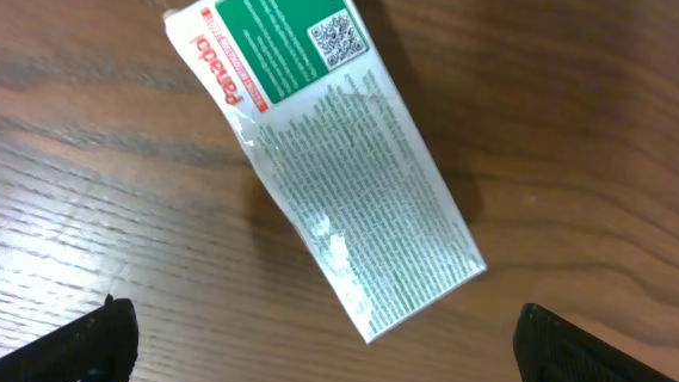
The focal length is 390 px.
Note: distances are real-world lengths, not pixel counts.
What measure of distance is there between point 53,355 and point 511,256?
0.16 m

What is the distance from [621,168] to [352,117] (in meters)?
0.13

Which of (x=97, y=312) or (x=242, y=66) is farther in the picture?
(x=242, y=66)

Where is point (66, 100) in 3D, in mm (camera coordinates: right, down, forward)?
(-92, -30, 126)

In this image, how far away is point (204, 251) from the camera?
0.14 m

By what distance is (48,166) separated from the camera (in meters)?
0.13

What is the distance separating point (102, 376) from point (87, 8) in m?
0.11

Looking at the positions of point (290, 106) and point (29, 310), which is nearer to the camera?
point (290, 106)

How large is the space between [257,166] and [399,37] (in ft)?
0.24

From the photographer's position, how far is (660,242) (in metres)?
0.18

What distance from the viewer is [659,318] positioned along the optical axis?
0.19 metres

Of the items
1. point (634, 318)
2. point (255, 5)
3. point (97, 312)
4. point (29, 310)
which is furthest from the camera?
point (634, 318)

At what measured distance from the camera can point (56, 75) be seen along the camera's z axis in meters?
0.12

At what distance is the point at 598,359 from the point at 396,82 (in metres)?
0.11

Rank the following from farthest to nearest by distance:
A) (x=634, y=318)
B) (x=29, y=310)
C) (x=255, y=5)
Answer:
(x=634, y=318) > (x=29, y=310) > (x=255, y=5)

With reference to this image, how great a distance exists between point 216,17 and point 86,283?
105mm

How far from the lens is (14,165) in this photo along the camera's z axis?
126 mm

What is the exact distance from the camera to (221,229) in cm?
14.3

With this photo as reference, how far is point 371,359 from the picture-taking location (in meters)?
0.16

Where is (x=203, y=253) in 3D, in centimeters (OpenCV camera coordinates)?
(-5.1, 2.3, 14.3)

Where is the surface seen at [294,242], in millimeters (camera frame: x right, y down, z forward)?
(-17, 20, 148)

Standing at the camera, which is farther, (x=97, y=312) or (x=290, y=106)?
(x=290, y=106)

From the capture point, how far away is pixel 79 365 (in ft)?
0.24
